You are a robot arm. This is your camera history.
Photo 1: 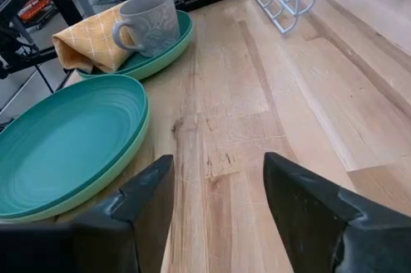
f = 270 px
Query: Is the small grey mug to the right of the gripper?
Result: No.
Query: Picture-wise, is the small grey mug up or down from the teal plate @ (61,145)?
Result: Up.
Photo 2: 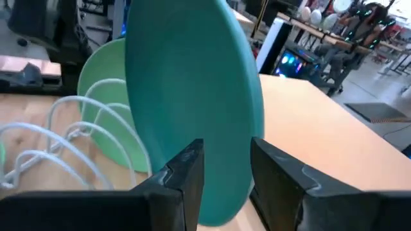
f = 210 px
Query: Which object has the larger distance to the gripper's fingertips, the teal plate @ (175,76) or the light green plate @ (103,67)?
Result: The light green plate.
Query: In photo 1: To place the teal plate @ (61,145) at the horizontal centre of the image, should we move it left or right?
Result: Right.
